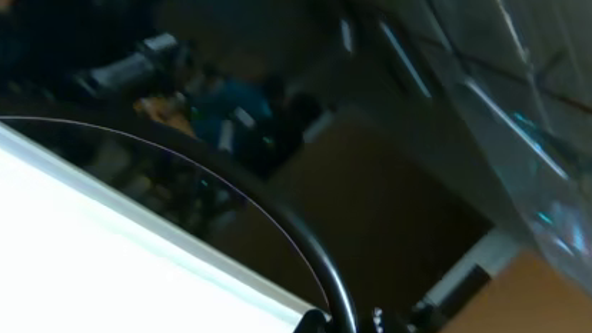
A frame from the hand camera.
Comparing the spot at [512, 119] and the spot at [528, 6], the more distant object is the spot at [512, 119].
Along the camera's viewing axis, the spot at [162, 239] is 0.63 m out.
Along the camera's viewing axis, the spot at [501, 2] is 2.53 m out.
